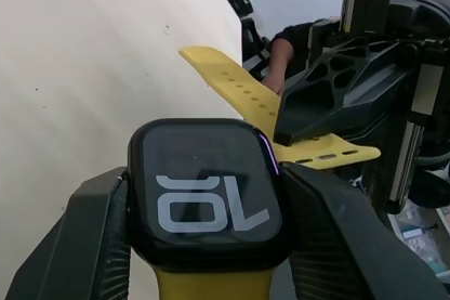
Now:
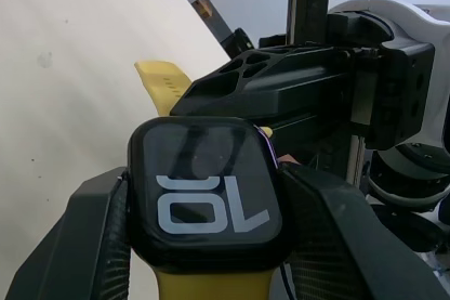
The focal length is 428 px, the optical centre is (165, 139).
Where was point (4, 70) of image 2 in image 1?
[32, 38]
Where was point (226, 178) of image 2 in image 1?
moved
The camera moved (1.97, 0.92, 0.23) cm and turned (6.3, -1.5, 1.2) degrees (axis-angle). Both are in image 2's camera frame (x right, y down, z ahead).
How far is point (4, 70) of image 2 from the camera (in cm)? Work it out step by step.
Same point in image 1: (32, 38)
Lens distortion: small
With the camera's turn undone = (32, 38) rotated by (-6.3, 1.5, -1.2) degrees = (45, 90)
Shift in x = 45 - 4 = 41 px
Pixels from centre = 45 - 165 = -120 px
Depth = (focal length * move right - pixels from centre * move ahead) / shift = (428 * 1.97 - (-120) * 0.23) / 41 = (843.16 - (-27.6)) / 41 = 870.76 / 41 = 21.2 cm
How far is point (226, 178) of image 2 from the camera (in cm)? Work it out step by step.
Same point in image 1: it moved, so can't triangulate
Estimated depth ~ 9.3 cm
